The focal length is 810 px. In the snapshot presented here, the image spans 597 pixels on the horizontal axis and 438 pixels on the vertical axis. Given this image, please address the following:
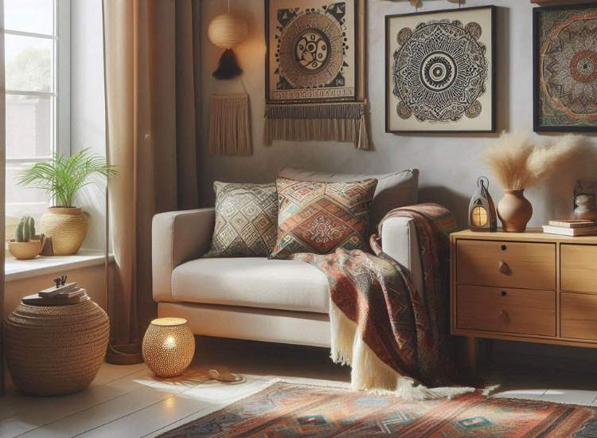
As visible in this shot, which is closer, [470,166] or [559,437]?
[559,437]

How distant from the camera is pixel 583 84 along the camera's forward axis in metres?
3.43

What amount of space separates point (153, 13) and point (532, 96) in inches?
73.9

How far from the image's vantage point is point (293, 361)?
3.58 m

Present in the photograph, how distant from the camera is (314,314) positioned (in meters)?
3.19

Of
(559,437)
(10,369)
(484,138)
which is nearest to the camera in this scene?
(559,437)

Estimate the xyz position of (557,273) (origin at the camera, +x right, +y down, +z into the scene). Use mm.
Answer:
(986, 207, 3068)

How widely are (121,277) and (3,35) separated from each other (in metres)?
1.22

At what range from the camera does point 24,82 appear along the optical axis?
3.76 meters

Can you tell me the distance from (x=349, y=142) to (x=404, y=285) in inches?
43.5

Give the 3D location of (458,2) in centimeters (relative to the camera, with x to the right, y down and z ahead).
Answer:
(72, -98, 366)

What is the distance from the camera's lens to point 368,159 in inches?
155

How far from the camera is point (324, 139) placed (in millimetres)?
4043

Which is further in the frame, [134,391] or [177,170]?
[177,170]

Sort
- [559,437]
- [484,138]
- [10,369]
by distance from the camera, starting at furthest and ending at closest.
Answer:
[484,138], [10,369], [559,437]

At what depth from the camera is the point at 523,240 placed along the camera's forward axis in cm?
313

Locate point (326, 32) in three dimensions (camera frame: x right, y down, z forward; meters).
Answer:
(0.14, -0.92, 3.99)

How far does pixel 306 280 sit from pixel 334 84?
1.25 m

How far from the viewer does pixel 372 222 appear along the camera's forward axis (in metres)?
3.66

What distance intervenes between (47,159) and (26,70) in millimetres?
428

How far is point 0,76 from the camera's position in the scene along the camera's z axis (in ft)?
9.93

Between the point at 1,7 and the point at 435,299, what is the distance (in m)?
2.02
